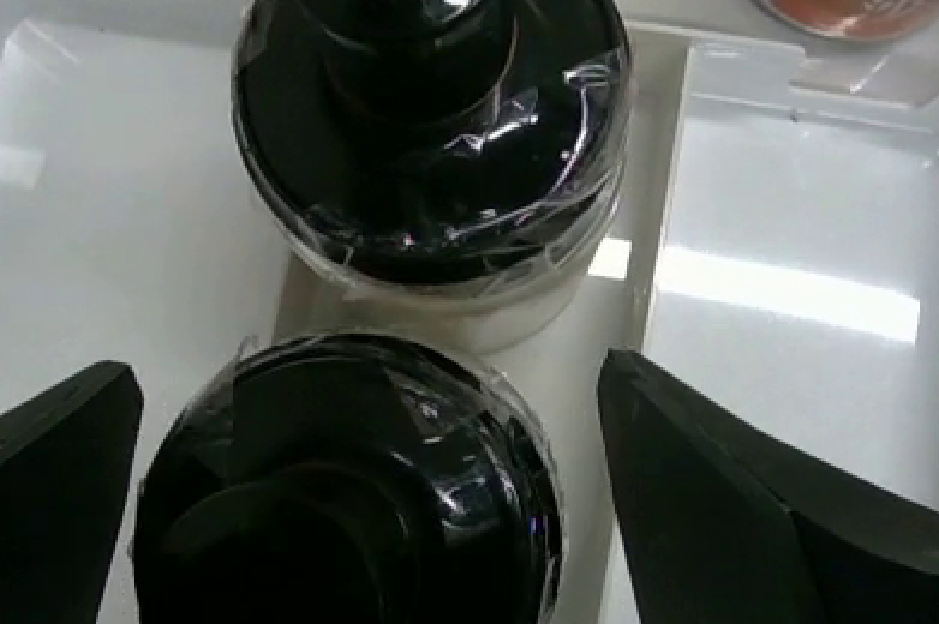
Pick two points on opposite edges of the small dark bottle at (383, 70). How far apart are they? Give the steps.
Physical size ≈ 5.6 cm
Edges: (248, 17), (621, 166)
Apparent size = √((621 - 248)² + (166 - 17)²) = 402 px
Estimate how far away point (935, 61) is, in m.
0.235
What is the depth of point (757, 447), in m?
0.100
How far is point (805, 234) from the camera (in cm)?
22.8
